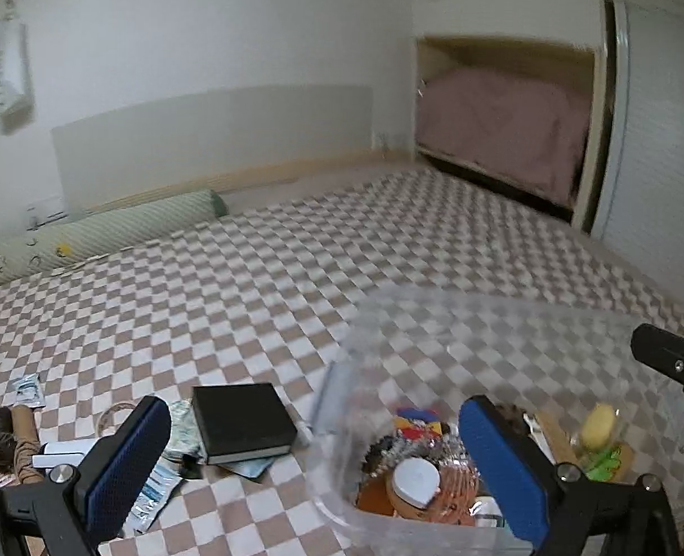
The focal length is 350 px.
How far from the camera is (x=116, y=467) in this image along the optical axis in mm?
66

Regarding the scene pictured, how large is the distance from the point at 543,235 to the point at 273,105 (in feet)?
3.200

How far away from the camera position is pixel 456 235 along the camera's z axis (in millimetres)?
929

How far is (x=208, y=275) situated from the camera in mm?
762

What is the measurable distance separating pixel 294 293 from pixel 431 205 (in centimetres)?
61.1

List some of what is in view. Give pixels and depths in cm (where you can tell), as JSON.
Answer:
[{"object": "clear container", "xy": [428, 534]}, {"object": "black box", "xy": [241, 421], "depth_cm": 38.7}]

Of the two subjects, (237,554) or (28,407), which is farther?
(28,407)

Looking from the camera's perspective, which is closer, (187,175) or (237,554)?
(237,554)

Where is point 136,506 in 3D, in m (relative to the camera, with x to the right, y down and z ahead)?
(-0.249, 0.282, 0.302)

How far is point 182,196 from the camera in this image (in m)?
0.991

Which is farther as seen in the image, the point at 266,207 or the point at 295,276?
the point at 266,207

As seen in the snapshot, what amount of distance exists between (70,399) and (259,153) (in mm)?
982

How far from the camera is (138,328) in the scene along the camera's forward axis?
1.953 ft

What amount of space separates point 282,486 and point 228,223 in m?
0.801

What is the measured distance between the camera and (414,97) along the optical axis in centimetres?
136.3

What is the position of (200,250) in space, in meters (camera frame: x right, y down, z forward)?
(-0.377, -0.078, 0.871)

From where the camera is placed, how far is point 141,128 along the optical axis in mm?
879

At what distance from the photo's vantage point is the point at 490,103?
107.5cm
